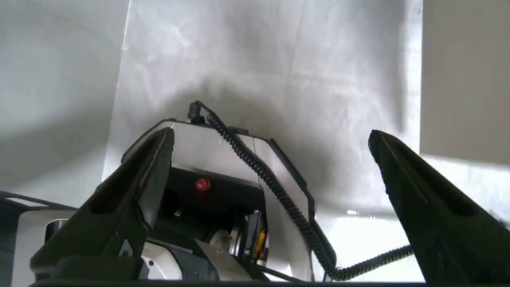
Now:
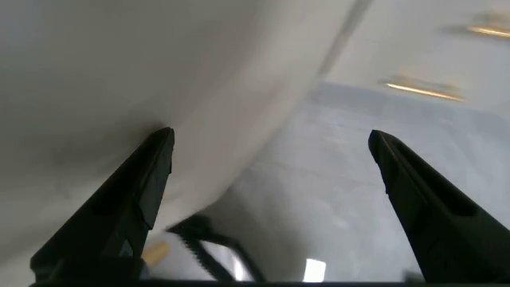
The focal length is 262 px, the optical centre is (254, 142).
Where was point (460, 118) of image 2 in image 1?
out of view
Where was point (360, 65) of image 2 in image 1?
out of view
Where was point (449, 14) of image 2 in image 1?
out of view
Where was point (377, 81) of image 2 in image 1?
out of view
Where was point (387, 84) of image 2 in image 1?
out of view
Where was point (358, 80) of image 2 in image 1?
out of view
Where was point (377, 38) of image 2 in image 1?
out of view
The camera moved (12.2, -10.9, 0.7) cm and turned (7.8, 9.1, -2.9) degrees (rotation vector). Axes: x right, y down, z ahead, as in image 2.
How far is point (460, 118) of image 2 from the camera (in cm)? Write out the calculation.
Same point in image 1: out of view, so can't triangulate
Depth by eye ≈ 73.7 cm
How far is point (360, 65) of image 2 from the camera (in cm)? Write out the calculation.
Same point in image 1: out of view, so can't triangulate
Depth by eye ≈ 58.3 cm
